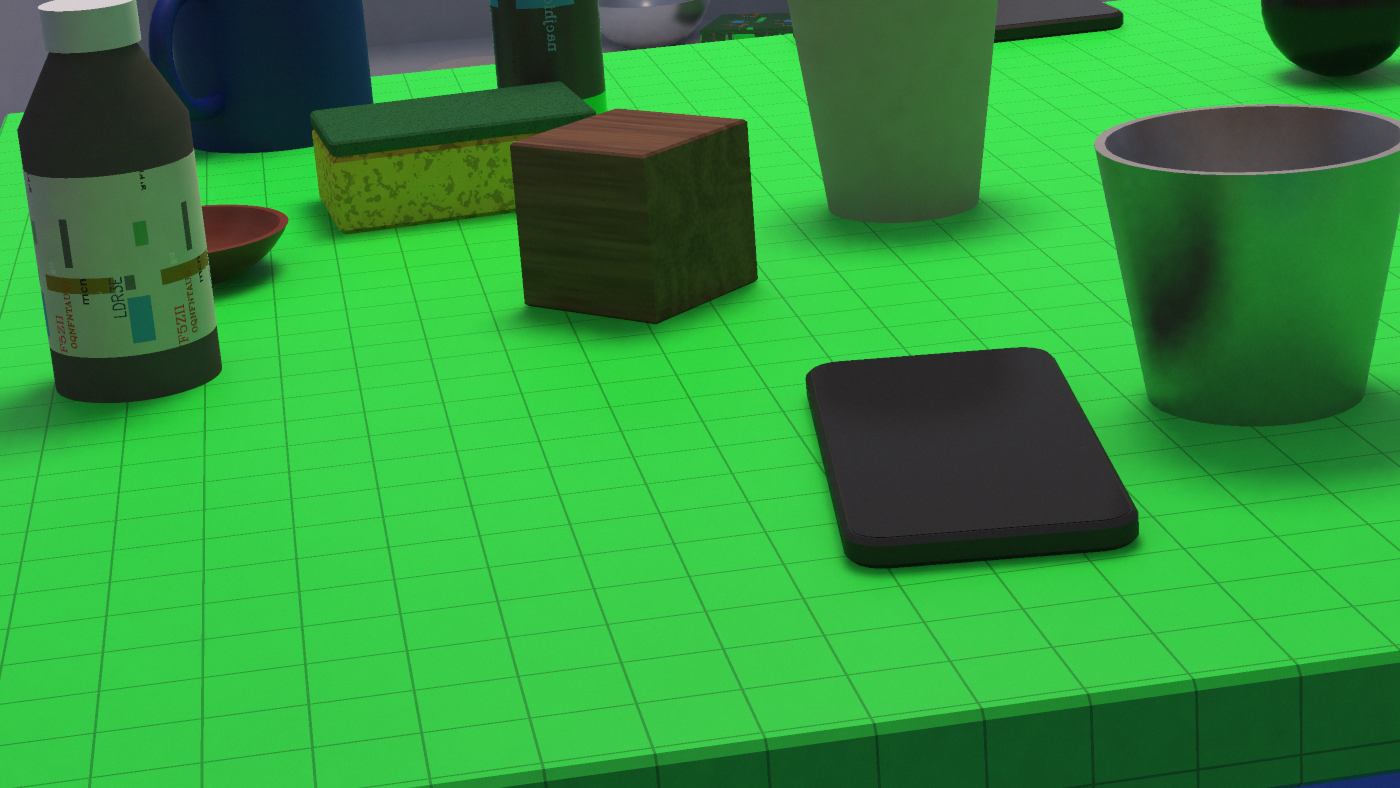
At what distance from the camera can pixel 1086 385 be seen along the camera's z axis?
0.809 meters

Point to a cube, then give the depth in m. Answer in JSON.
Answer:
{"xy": [635, 214], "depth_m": 0.894}

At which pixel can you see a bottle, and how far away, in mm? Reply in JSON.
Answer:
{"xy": [115, 213], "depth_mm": 844}

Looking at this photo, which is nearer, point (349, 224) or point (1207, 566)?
point (1207, 566)

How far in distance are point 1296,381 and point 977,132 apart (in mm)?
277

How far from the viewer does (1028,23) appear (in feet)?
4.357

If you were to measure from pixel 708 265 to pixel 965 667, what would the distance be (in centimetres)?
32.4

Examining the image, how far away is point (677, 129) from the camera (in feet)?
3.017

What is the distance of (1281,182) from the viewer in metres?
0.729

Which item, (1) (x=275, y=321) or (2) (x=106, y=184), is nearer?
(2) (x=106, y=184)

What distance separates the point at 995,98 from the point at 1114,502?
53.9cm

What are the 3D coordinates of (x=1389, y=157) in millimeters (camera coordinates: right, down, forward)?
(186, -64, 739)

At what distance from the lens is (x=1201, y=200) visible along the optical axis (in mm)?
736

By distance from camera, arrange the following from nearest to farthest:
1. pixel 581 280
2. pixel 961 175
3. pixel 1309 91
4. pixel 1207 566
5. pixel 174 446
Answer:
pixel 1207 566
pixel 174 446
pixel 581 280
pixel 961 175
pixel 1309 91

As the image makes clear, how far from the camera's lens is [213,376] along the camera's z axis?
88.0 cm

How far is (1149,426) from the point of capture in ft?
2.526

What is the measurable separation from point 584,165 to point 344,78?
13.47 inches

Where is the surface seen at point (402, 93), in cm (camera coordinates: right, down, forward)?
(-14.3, -14.4, 131.3)

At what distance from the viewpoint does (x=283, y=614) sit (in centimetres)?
68.1
